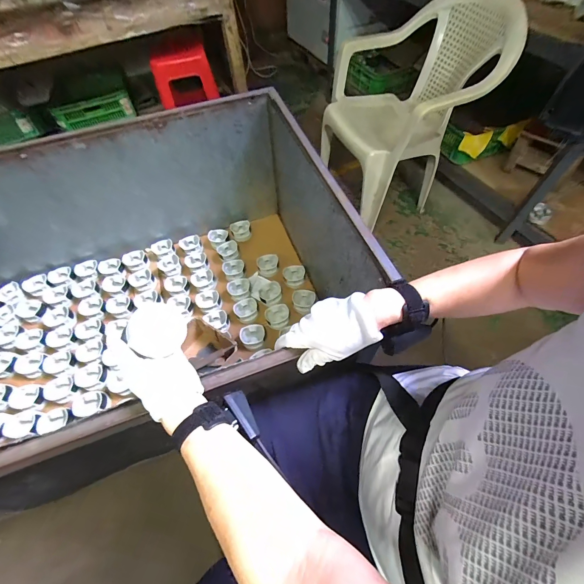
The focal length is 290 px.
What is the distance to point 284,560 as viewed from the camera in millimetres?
236

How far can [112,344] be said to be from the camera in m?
0.91

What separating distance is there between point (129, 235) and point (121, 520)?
960 millimetres

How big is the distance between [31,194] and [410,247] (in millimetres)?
1358

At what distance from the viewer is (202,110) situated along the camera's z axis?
0.81 metres

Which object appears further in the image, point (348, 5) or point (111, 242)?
point (348, 5)

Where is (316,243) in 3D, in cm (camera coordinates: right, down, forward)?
(7.2, -14.2, 87.0)

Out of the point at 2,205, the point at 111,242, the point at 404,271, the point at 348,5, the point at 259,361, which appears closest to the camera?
the point at 259,361

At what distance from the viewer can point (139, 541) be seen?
0.93 metres

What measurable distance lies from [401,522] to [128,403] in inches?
14.61

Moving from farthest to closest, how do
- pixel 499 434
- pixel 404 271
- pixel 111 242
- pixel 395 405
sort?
pixel 404 271 > pixel 111 242 > pixel 395 405 > pixel 499 434

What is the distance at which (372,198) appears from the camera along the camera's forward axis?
1228 millimetres

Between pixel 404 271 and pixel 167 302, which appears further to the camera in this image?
pixel 404 271

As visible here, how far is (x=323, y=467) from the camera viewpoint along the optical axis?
0.45m

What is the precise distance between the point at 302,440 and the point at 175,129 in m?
0.86

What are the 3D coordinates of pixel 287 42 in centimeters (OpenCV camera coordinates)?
(-3.4, -172.2, 203.4)

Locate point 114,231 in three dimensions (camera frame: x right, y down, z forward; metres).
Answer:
(-0.633, -0.217, 1.050)

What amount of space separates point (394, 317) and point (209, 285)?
749 millimetres

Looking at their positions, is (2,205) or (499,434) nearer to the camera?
(499,434)

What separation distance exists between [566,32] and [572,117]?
0.782ft

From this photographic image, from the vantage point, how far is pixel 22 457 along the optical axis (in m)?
0.39

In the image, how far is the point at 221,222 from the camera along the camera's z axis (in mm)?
1180

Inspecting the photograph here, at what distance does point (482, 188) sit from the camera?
1.28 meters
